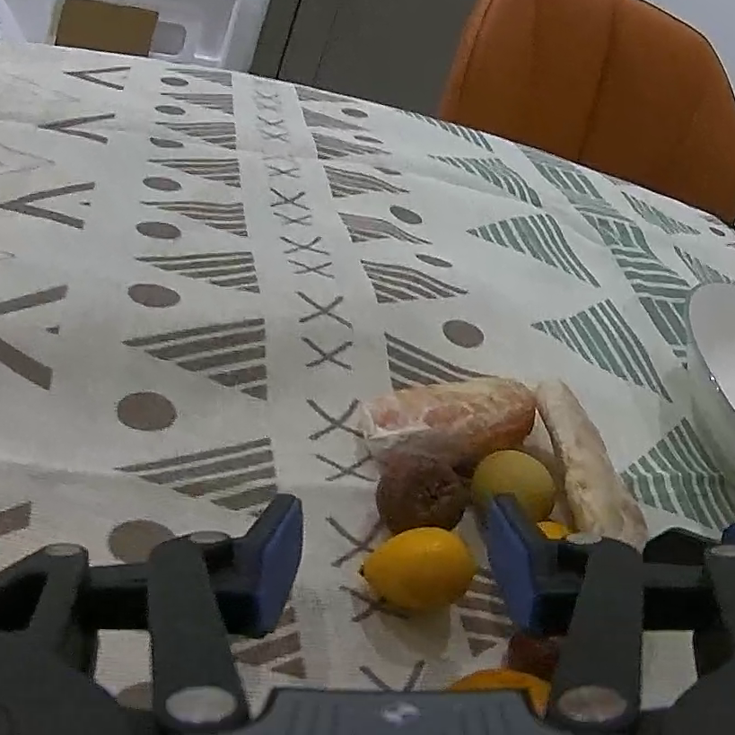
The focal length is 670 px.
Would the yellow lemon-like fruit located at <422, 567> be too wide for fingers opened to 1.4 cm? Answer yes or no.
=> Yes
What camera-frame translation would place the small yellow-green fruit located at <517, 474> exactly where the yellow lemon-like fruit located at <422, 567> is (left/right, up/down, forward/back)? [cm] Count right and down and forward as positive.
=> [-3.0, 1.8, -3.4]
